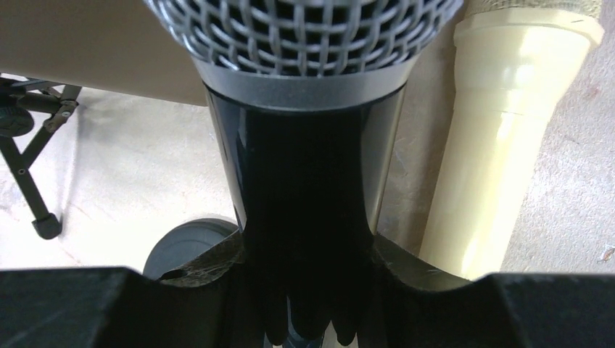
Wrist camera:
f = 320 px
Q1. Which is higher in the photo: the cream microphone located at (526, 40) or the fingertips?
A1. The cream microphone located at (526, 40) is higher in the photo.

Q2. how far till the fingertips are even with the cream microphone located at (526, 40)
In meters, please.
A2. I'd say 0.027 m.

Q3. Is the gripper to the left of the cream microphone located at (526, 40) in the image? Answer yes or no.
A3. Yes.

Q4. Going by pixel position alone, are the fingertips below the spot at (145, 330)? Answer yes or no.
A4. No.

